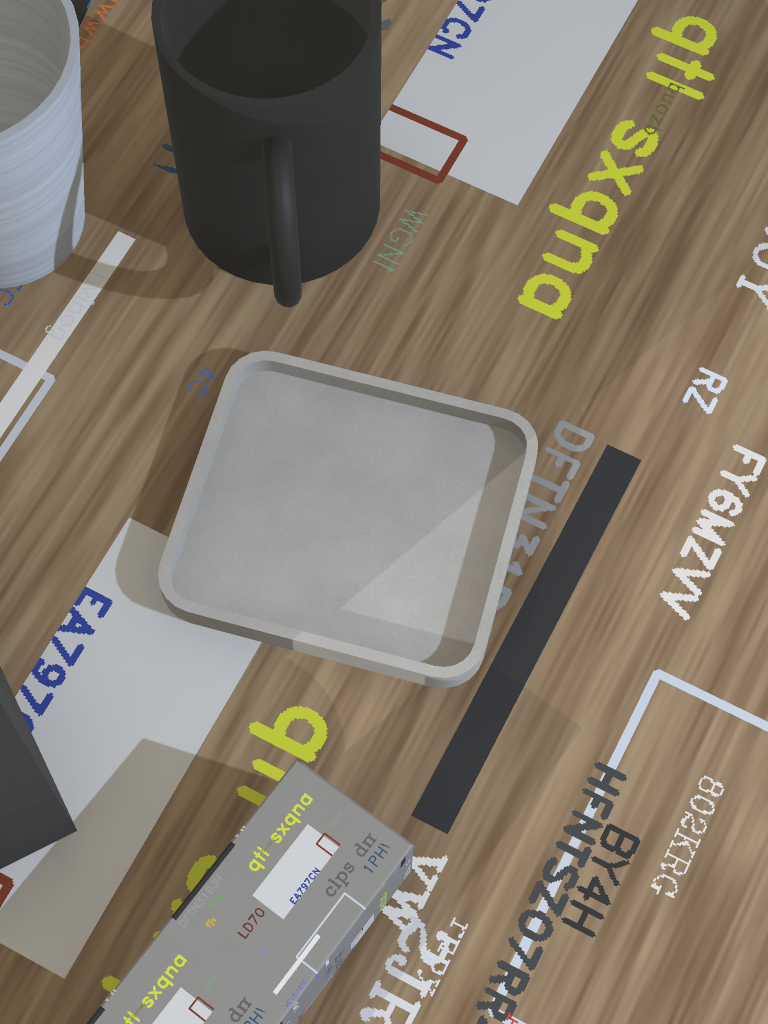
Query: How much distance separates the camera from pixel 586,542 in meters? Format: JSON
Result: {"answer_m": 0.65}
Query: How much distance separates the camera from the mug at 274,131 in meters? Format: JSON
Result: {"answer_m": 0.60}
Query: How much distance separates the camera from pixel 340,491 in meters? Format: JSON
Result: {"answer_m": 0.66}
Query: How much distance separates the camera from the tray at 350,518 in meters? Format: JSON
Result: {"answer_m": 0.65}
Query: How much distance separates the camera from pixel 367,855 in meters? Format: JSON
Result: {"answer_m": 0.57}
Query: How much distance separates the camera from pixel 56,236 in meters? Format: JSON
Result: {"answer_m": 0.67}
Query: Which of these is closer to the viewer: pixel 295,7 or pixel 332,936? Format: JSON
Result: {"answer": "pixel 332,936"}
